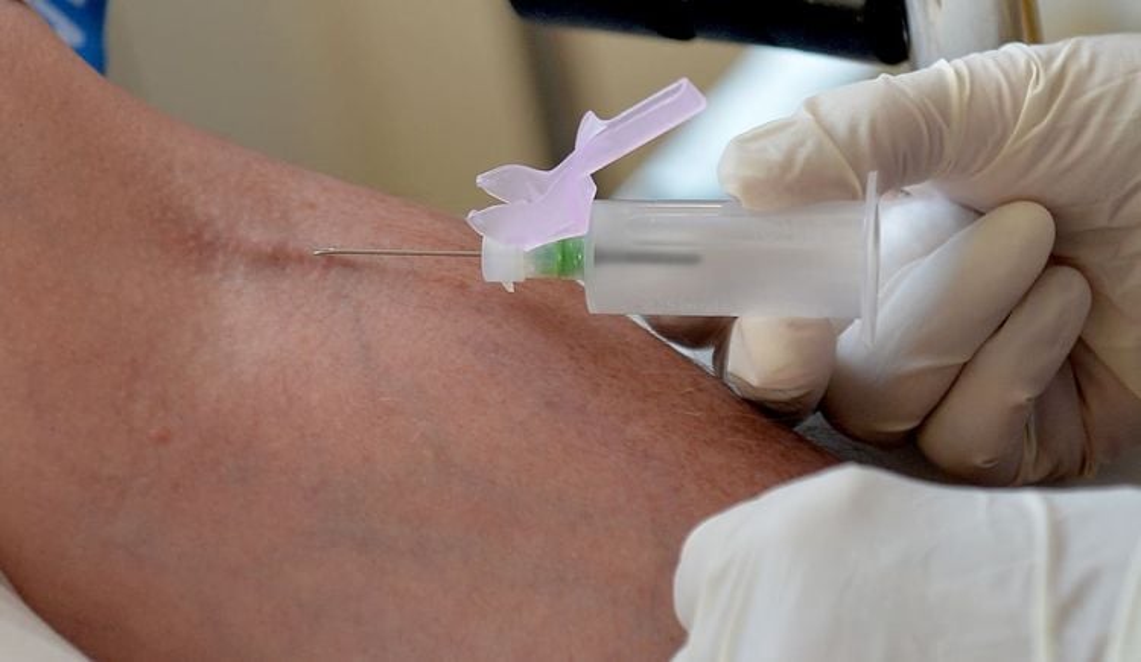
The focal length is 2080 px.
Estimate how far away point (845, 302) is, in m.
0.316
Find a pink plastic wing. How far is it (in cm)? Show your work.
Pixel: (571, 177)
Edge pixels: (483, 235), (696, 89)
Apparent size = √((696 − 483)² + (235 − 89)²) = 258 px
Actual size ≈ 4.0 cm
Distance = focal length × actual size ÷ apparent size = 2080 × 4.0 ÷ 258 = 32.2 cm
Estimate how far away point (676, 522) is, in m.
0.312
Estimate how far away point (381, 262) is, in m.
0.356
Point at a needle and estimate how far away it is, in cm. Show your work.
Pixel: (391, 253)
Edge pixels: (314, 251), (479, 254)
Apparent size = √((479 − 314)² + (254 − 251)²) = 165 px
Actual size ≈ 2.8 cm
Distance = focal length × actual size ÷ apparent size = 2080 × 2.8 ÷ 165 = 35.3 cm
